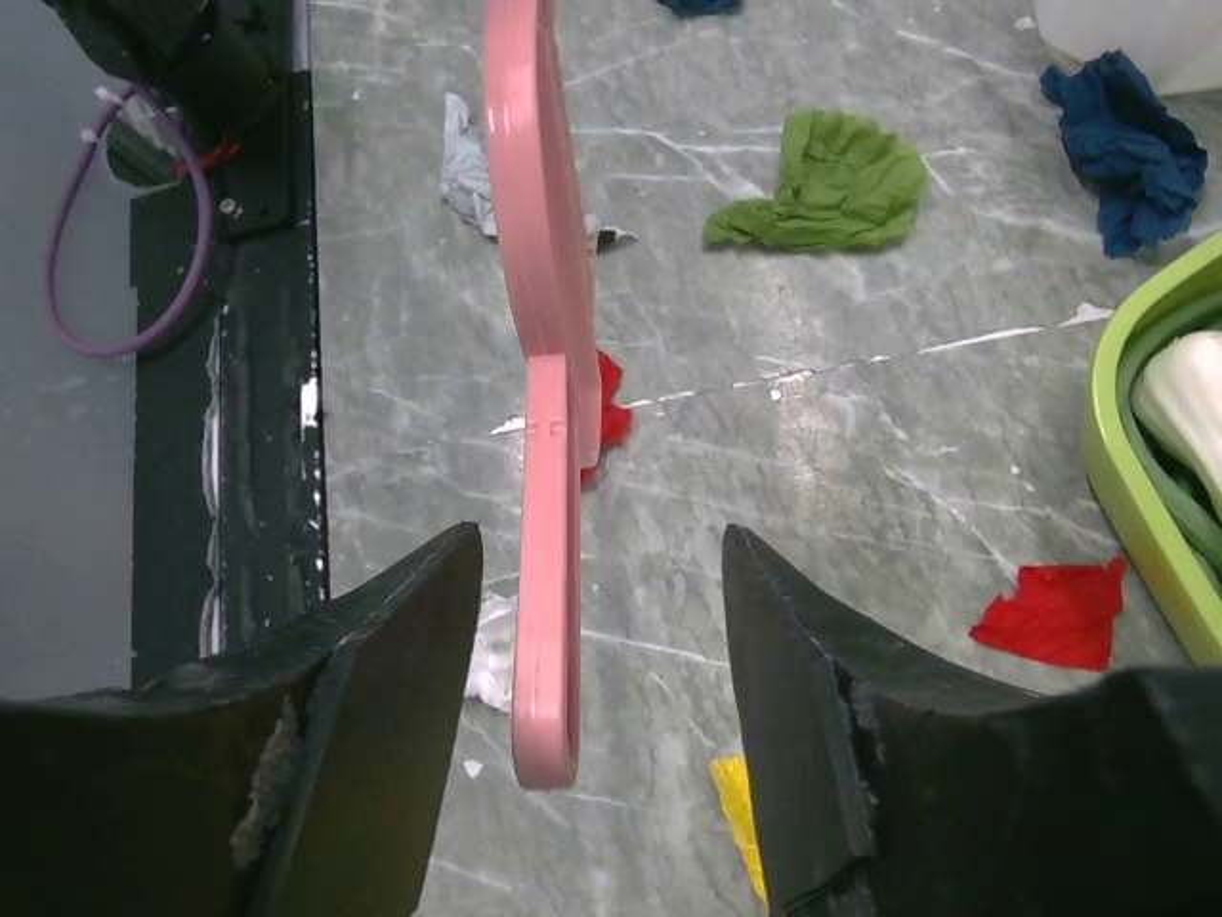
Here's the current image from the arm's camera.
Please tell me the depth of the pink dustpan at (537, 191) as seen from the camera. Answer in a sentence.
Looking through the camera, the pink dustpan at (537, 191) is about 0.131 metres away.

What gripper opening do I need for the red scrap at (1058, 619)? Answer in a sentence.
Width-wise, the red scrap at (1058, 619) comes in at 0.054 metres.

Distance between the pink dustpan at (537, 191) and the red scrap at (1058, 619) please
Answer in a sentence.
Going straight from the pink dustpan at (537, 191) to the red scrap at (1058, 619) covers 0.326 metres.

